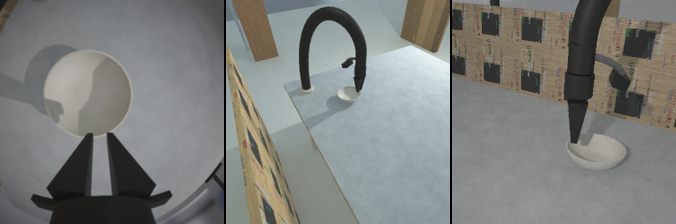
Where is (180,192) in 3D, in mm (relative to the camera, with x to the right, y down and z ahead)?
(382, 419, 372)

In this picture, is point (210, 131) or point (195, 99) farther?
point (210, 131)

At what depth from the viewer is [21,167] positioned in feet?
0.74

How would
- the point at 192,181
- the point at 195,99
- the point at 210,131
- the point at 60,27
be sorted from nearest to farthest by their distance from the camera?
the point at 60,27 → the point at 195,99 → the point at 210,131 → the point at 192,181

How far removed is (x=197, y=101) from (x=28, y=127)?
42.0cm

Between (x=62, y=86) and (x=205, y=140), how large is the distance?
1.480ft

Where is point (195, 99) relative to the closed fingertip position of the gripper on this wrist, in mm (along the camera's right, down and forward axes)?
(231, -66, 73)

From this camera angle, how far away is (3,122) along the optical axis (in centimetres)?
17.8

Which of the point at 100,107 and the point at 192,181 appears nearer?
the point at 100,107

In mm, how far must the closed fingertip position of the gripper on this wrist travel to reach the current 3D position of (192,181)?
567

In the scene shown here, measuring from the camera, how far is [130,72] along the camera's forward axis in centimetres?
18.5

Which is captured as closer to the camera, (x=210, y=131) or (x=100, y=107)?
(x=100, y=107)

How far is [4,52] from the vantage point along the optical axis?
0.13 metres

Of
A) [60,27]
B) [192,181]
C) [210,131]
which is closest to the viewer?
[60,27]

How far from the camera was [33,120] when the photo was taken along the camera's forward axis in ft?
0.62

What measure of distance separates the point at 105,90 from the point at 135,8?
191mm

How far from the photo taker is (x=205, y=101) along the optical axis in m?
0.22

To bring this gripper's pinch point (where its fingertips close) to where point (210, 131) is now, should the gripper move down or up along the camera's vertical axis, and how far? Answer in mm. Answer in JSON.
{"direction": "down", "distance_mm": 34}

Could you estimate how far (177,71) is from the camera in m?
0.19

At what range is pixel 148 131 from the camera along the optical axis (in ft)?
0.73

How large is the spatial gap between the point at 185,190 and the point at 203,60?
0.61 m

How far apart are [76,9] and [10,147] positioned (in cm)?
39.5

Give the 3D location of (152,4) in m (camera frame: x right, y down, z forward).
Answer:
(0.102, -0.239, 0.142)

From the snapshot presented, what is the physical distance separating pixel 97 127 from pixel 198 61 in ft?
0.95

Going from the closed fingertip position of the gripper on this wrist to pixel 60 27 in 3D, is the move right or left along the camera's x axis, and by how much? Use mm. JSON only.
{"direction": "left", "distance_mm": 76}

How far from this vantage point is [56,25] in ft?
0.46

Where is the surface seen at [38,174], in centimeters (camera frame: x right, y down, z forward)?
(-22.3, 20.0, 23.6)
